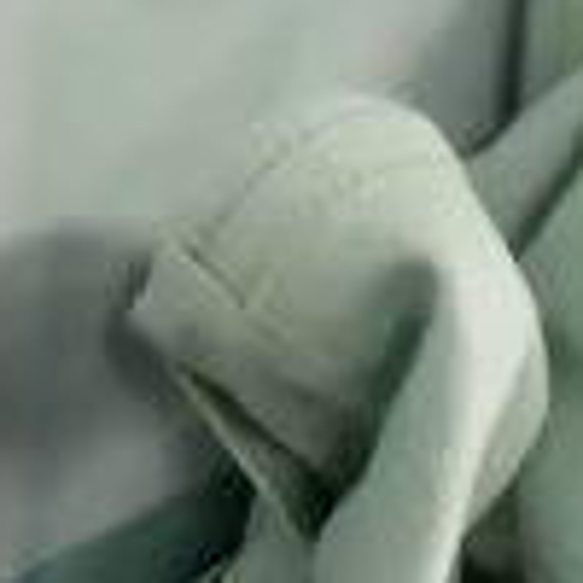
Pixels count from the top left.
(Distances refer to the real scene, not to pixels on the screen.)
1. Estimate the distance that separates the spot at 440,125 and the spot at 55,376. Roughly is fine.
Straight line: 3 inches.
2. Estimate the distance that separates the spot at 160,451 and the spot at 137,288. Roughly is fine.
Straight line: 1 inch.
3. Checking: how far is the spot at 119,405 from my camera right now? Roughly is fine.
Roughly 7 inches from the viewpoint.
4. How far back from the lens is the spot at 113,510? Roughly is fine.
It's 7 inches away.
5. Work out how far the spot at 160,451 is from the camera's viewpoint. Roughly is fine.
Its depth is about 7 inches.
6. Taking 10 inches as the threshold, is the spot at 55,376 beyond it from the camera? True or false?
False
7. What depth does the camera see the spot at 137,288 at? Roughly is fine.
The depth is 6 inches.
